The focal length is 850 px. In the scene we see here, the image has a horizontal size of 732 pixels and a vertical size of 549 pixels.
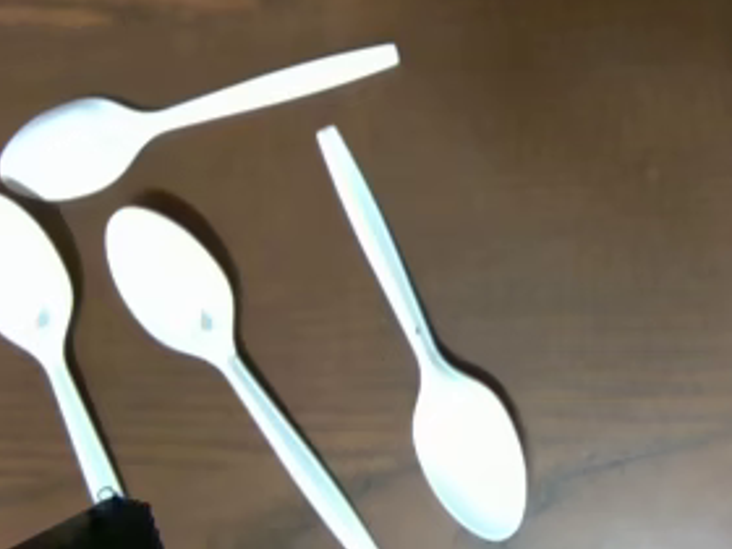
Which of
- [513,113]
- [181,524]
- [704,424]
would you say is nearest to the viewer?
[704,424]

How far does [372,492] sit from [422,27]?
7.12 inches

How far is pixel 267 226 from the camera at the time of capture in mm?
347

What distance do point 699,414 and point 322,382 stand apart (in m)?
0.14

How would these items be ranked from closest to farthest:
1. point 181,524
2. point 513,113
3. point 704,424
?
point 704,424, point 513,113, point 181,524

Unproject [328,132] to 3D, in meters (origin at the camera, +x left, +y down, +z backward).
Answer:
(0.013, -0.056, -0.341)

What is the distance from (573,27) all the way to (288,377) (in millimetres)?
175

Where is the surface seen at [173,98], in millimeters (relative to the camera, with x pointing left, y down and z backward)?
(74, -70, -358)

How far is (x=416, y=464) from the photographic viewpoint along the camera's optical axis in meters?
0.33

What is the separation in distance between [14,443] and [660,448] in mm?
254

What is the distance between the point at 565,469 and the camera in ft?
1.03

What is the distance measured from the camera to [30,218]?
363mm

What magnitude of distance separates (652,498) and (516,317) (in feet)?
0.28

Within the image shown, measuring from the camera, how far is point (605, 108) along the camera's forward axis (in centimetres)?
31.2

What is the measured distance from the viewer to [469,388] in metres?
0.32

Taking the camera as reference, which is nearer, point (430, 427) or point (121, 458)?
point (430, 427)

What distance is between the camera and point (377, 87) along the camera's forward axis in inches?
13.22

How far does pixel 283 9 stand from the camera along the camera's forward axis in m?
0.35

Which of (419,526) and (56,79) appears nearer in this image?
(419,526)

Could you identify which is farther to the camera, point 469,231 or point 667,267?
point 469,231

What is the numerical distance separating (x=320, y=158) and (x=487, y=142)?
0.07 metres

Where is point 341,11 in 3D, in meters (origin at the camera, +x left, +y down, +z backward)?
(0.009, -0.103, -0.340)

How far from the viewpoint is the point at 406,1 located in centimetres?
33.3
